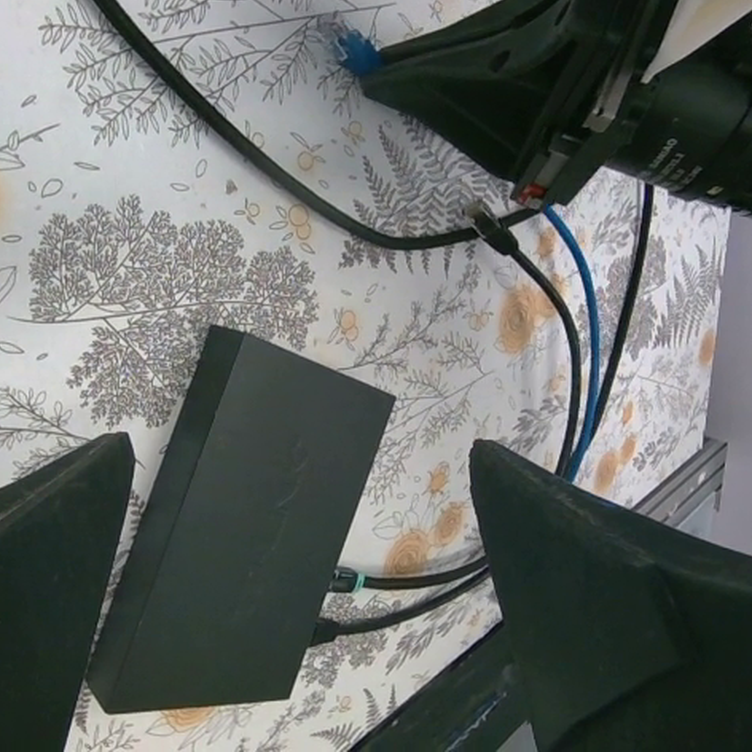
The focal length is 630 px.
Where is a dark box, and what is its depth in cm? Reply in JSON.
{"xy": [273, 448], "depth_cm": 26.6}
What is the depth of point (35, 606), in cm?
9.7
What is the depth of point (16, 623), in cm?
9.1
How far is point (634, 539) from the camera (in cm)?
8.5
